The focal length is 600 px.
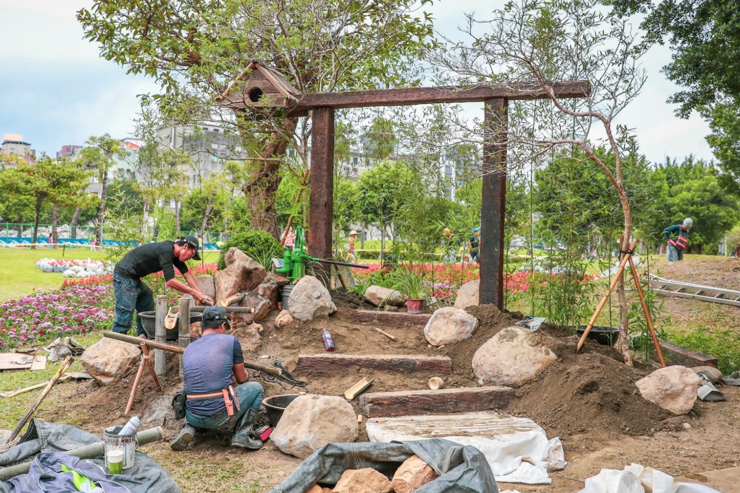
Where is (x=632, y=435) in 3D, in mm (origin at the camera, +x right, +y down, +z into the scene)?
(2183, 1573, 5190)

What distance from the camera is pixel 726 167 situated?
21132mm

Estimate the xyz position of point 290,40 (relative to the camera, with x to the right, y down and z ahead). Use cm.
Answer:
(-128, -332, 943)

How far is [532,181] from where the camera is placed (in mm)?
7436

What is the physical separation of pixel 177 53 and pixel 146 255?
7086 mm

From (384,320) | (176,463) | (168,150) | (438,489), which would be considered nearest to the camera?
(438,489)

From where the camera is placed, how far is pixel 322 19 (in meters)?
9.91

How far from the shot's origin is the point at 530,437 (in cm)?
473

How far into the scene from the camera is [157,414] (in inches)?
211

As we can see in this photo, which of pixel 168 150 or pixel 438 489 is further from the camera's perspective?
pixel 168 150

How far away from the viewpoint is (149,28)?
12052mm

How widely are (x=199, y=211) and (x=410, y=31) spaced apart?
21948mm

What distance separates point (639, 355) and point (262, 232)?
5.19 m

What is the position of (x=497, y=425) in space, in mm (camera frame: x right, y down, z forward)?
(1052, 1477, 5086)

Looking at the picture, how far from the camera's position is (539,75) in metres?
6.36

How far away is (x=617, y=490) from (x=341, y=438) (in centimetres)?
213

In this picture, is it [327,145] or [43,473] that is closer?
[43,473]

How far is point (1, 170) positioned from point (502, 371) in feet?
115

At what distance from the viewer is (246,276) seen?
7.59 meters

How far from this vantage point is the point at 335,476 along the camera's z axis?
136 inches

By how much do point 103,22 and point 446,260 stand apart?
864 cm

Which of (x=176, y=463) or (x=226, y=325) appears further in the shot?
(x=226, y=325)

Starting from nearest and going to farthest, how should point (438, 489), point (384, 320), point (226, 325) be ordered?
point (438, 489)
point (226, 325)
point (384, 320)
